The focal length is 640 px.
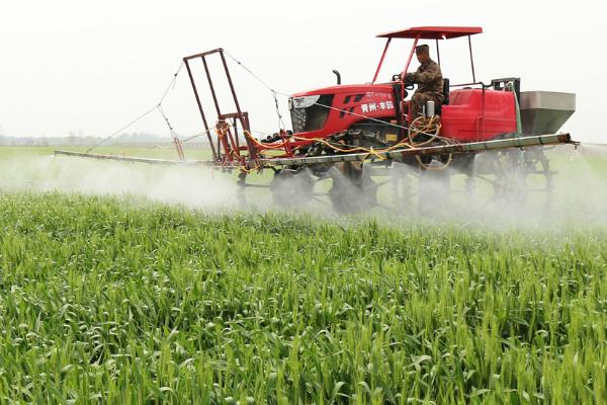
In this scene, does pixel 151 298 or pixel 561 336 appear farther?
pixel 151 298

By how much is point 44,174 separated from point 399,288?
1706cm

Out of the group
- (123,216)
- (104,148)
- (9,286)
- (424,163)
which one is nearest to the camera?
(9,286)

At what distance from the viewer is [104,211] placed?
1091 centimetres

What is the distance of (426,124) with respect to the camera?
38.2 ft

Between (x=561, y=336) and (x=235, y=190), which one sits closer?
(x=561, y=336)

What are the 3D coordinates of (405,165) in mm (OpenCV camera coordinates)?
(1841, -669, 11633)

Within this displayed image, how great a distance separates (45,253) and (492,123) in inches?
333

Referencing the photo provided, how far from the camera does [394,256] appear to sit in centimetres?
671

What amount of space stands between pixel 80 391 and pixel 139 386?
282 mm

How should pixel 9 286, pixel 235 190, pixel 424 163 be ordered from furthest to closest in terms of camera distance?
pixel 235 190 > pixel 424 163 > pixel 9 286

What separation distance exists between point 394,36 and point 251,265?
664cm

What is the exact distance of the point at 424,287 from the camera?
17.5ft

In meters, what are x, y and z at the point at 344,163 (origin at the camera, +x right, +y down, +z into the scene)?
(0.76, -0.72, 11.94)

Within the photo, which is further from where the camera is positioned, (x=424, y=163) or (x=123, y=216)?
(x=424, y=163)

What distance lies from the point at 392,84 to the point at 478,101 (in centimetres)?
168

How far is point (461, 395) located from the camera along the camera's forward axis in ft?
9.48

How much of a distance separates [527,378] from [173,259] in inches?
163

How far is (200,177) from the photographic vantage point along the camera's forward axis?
577 inches

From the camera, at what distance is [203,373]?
3.27 meters

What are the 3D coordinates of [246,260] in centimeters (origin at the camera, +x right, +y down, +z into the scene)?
(-59, 60, 667)

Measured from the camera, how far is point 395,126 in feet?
37.6

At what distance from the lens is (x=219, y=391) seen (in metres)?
3.00
